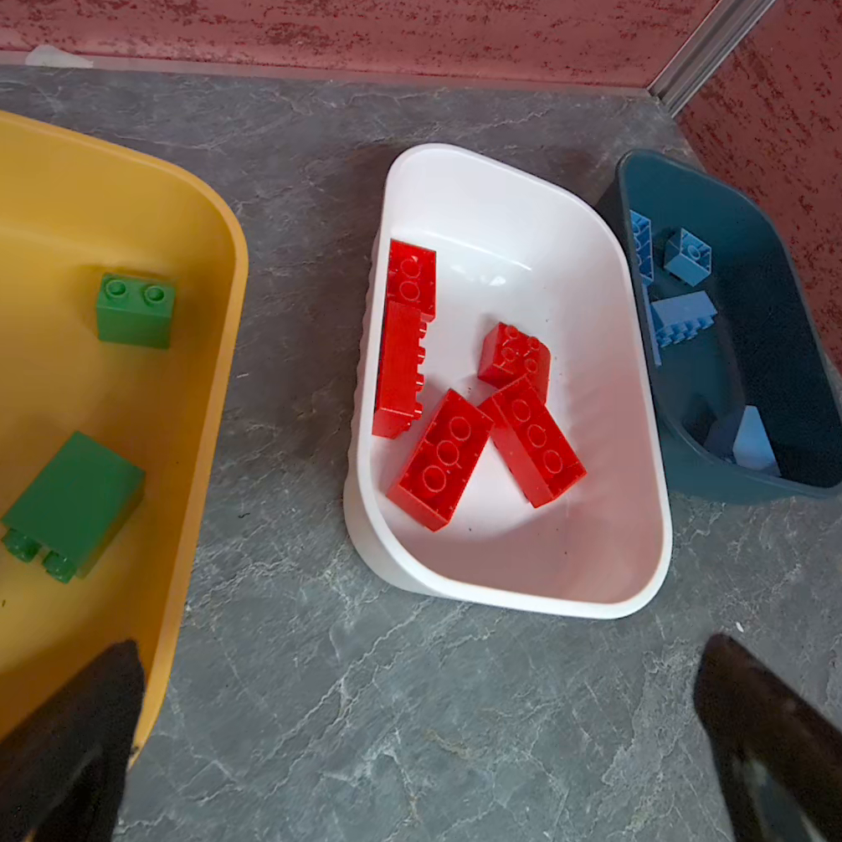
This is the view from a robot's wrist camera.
To move the green brick @ [70, 510] closer to the middle of the picture, which way would it have to go, left or right? -> Right
Would a rightward sideways sweep of the gripper, in the camera's view, be the direction that could clip the green brick @ [70, 510]? -> No
